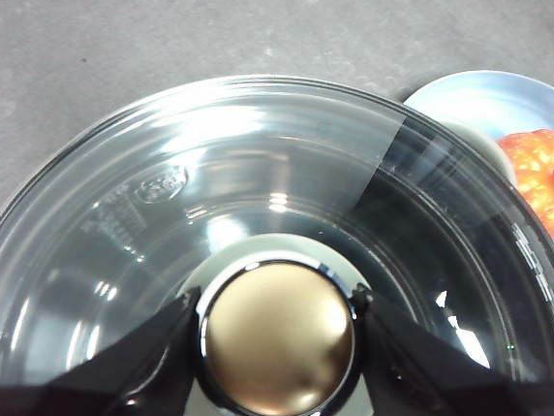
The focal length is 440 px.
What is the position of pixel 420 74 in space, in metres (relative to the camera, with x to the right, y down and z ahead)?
(0.127, -0.118, 0.390)

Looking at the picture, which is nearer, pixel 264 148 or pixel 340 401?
pixel 340 401

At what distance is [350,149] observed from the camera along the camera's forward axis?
0.182 metres

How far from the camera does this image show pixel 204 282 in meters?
0.123

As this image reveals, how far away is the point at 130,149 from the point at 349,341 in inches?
4.45

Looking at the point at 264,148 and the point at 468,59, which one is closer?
the point at 264,148

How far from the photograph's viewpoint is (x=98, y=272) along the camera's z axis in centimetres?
18.3

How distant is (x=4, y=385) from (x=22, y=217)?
0.061 metres

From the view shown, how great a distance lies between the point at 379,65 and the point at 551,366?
297mm

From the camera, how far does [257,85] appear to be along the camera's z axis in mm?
174

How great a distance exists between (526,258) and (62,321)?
18.1 cm

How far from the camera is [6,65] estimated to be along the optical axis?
0.373m

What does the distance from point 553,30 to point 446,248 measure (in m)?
0.357

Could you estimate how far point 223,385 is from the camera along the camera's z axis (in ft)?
0.334

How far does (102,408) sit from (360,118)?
0.464 ft

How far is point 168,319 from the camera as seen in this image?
0.107 metres

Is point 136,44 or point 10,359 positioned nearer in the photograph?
point 10,359

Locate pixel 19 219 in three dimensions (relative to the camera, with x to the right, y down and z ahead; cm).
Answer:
(-9.5, 0.4, 16.4)

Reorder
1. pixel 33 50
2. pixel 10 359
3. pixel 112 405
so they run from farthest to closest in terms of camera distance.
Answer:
pixel 33 50 > pixel 10 359 > pixel 112 405

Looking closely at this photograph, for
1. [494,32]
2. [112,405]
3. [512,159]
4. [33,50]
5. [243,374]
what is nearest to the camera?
[112,405]

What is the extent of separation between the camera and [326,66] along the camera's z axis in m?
0.389

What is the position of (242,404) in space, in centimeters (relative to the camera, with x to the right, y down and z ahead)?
(-0.8, 4.5, 10.1)

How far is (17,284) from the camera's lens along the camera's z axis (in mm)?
166
